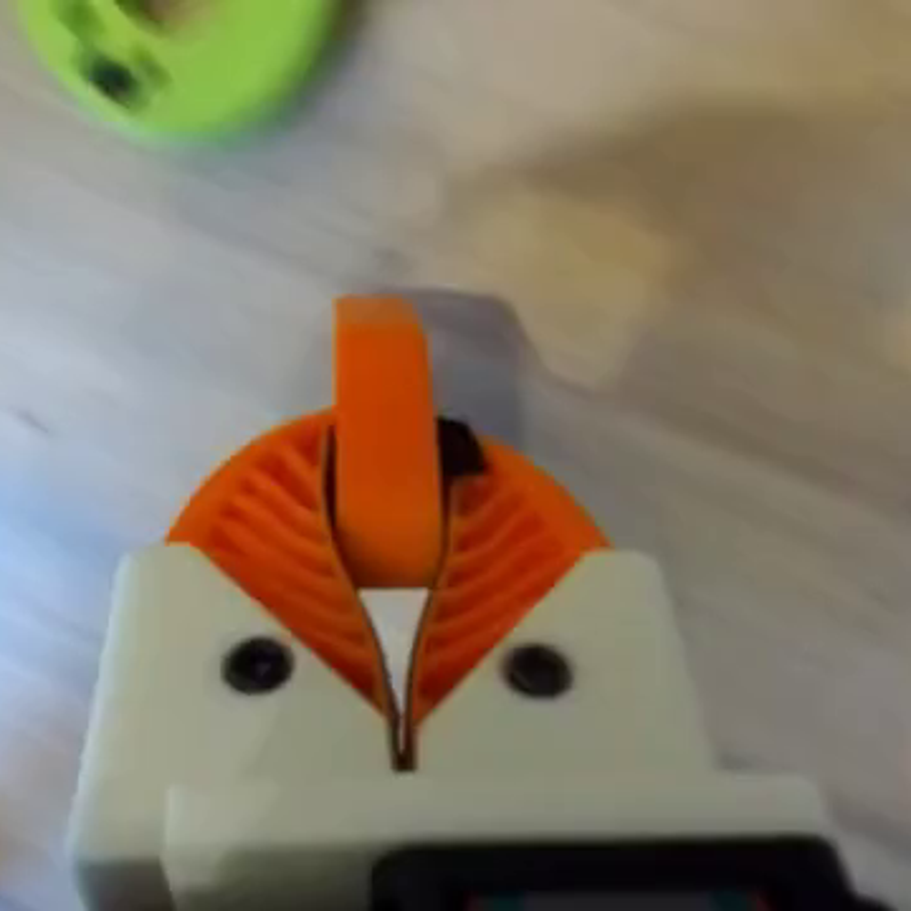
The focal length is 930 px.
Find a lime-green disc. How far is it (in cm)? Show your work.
Position in the image: (196, 77)
Edges: (54, 70), (309, 70)
Span in the image = 309 - 54 = 255 px
True span ~ 7.3 cm
Distance = focal length * true span / span in the image = 930 * 7.3 / 255 = 26.6 cm
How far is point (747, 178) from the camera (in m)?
0.25
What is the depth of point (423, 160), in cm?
26.3
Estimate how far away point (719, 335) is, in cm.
25.7
